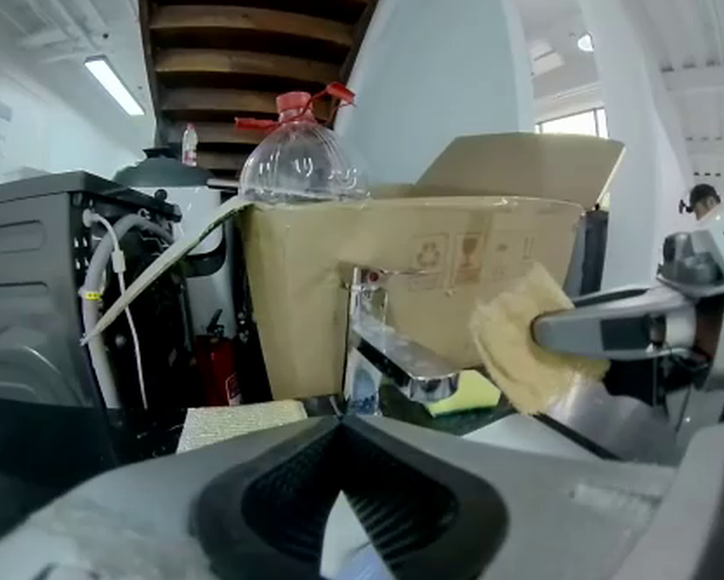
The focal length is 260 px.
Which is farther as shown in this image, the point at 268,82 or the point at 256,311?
the point at 268,82

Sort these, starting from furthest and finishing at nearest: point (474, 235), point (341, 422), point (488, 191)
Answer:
point (488, 191) → point (474, 235) → point (341, 422)

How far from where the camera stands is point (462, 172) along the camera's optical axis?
2.313 ft

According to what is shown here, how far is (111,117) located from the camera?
75.35 inches

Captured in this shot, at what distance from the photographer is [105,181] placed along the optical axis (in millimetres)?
289

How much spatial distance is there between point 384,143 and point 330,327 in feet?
4.330

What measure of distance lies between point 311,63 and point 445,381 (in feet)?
6.329

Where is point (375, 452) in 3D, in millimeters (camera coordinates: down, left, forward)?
(55, -6, 82)

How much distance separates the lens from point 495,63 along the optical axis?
645mm

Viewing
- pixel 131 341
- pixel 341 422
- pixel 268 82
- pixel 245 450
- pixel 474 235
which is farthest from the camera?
pixel 268 82

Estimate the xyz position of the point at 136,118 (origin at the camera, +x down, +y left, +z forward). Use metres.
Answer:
(-2.267, 2.908, 2.294)

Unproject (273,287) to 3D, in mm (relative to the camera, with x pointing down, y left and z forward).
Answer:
(-2, 97, 276)

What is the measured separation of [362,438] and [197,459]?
0.056 metres

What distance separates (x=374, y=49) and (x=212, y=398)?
203.8 centimetres

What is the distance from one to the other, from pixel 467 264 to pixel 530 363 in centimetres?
17.7

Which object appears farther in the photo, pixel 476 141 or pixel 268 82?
pixel 268 82

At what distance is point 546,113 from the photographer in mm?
3207

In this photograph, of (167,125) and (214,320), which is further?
(167,125)

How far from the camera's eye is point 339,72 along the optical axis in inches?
55.04

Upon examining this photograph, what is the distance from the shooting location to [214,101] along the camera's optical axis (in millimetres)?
1346

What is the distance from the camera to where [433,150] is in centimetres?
96.8

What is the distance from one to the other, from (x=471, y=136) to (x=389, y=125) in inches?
24.61

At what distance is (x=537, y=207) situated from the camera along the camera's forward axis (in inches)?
13.47
